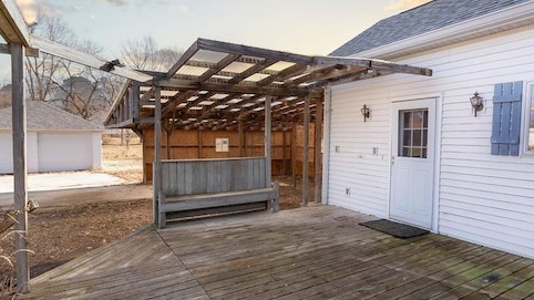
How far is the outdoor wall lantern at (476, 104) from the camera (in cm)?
409.0
